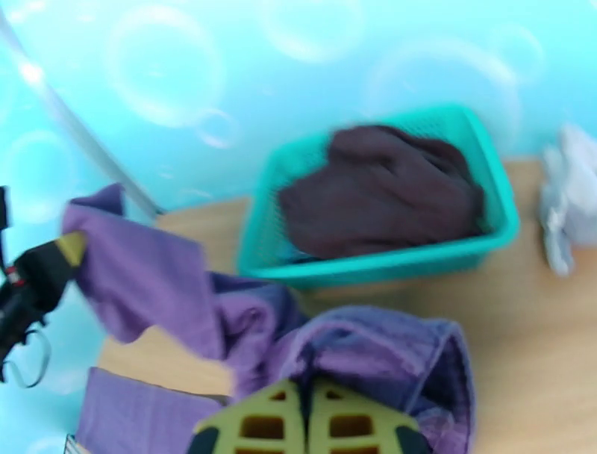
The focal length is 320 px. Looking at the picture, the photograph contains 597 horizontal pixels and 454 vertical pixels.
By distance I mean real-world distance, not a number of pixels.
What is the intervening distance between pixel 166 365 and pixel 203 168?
1.453 ft

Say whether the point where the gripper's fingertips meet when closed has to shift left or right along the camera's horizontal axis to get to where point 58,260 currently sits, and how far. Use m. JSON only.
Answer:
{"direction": "left", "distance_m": 0.233}

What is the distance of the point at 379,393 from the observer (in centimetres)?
7.9

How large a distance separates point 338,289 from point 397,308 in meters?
0.092

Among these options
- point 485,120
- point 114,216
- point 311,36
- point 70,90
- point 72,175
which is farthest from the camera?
point 72,175

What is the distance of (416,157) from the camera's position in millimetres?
365

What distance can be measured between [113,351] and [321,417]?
0.709 m

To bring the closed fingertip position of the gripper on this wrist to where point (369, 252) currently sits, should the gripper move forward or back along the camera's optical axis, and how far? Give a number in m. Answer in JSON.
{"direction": "forward", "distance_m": 0.243}

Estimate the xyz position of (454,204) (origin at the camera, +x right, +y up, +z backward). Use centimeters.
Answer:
(16.0, 3.3, -30.9)

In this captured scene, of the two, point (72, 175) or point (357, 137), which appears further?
point (72, 175)

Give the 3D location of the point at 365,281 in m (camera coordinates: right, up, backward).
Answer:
(0.079, -0.061, -0.413)

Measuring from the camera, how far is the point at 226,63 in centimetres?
46.5

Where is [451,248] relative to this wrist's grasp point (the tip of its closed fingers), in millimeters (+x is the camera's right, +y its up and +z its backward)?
(141, 36, -197)

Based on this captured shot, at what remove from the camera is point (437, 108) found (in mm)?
425

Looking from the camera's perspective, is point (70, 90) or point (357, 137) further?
point (70, 90)

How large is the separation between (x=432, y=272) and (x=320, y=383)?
332mm

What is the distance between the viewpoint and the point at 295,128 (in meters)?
0.554

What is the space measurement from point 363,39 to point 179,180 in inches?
22.14

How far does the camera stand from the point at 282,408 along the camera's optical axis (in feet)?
0.231

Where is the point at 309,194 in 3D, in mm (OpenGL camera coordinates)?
(4, 58, -450)

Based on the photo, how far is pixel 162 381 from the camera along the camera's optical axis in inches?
18.44

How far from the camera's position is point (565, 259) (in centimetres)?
26.7

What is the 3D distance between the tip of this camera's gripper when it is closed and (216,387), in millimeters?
403

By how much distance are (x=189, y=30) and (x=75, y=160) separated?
502mm

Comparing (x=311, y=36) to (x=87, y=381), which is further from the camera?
(x=87, y=381)

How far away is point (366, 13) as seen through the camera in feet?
1.150

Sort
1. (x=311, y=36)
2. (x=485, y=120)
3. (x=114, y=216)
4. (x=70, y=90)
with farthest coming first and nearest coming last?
(x=70, y=90) → (x=485, y=120) → (x=311, y=36) → (x=114, y=216)
